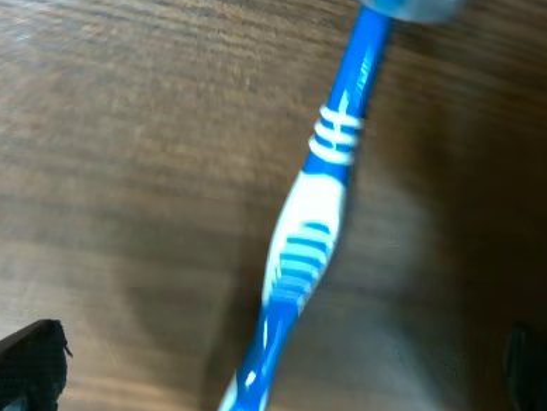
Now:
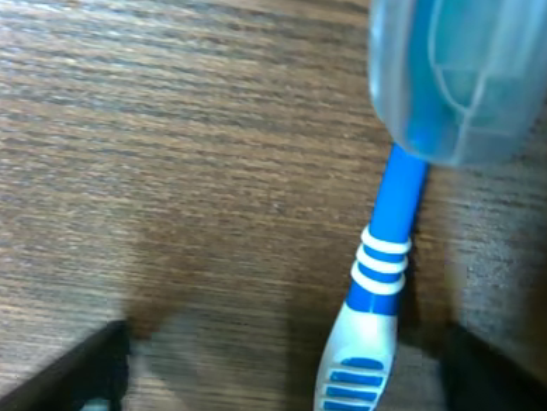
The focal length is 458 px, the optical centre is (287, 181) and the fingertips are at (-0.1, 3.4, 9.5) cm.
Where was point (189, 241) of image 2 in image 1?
[165, 113]
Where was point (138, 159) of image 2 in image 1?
[128, 25]
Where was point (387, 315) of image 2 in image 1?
[339, 183]
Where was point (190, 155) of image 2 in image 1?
[176, 25]
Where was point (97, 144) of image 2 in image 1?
[90, 5]
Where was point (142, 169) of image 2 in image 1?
[131, 35]
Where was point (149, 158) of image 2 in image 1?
[139, 24]
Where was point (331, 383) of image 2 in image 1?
[283, 250]
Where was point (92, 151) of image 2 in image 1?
[83, 13]
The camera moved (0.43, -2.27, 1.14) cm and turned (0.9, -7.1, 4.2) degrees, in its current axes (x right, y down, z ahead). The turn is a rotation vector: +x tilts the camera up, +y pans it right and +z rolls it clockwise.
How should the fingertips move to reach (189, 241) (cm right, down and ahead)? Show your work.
Same point in image 1: (165, 113)
Lens distortion: small
Corrected for the turn = (165, 113) rotated by (-0.9, 7.1, -4.2) degrees = (220, 129)
Parallax in y = 129 − 241 = -112 px
Pixels from centre = 129 − 181 = -52 px
Depth = (focal length × move down − pixels from centre × move ahead) ÷ parallax = (458 × (-2.27) − (-52) × 1.14) ÷ (-112) = (-1039.66 − (-59.28)) ÷ (-112) = -980.38 ÷ (-112) = 8.8 cm
Right of the camera = (x − centre x) × depth ÷ focal length = (189 − 287) × 8.8 ÷ 458 = -1.9 cm
Down from the camera = (y − centre y) × depth ÷ focal length = (241 − 181) × 8.8 ÷ 458 = 1.2 cm
From the fingertips = (right, down, depth) − fingertips = (-1.9, 1.2, 8.8) − (-0.1, 3.4, 9.5) = (-1.8, -2.2, -0.7) cm
Between the fingers? no
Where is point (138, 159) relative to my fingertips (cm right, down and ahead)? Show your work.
Same point in image 1: (128, 25)
Lens distortion: small
Corrected for the turn = (128, 25) rotated by (-0.9, 7.1, -4.2) degrees = (180, 48)
Parallax in y = 48 − 159 = -111 px
Pixels from centre = 48 − 181 = -133 px
Depth = (focal length × move down − pixels from centre × move ahead) ÷ parallax = (458 × (-2.27) − (-133) × 1.14) ÷ (-111) = (-1039.66 − (-151.62)) ÷ (-111) = -888.04 ÷ (-111) = 8.0 cm
Right of the camera = (x − centre x) × depth ÷ focal length = (138 − 287) × 8.0 ÷ 458 = -2.6 cm
Down from the camera = (y − centre y) × depth ÷ focal length = (159 − 181) × 8.0 ÷ 458 = -0.4 cm
From the fingertips = (right, down, depth) − fingertips = (-2.6, -0.4, 8.0) − (-0.1, 3.4, 9.5) = (-2.5, -3.8, -1.5) cm
Between the fingers? no
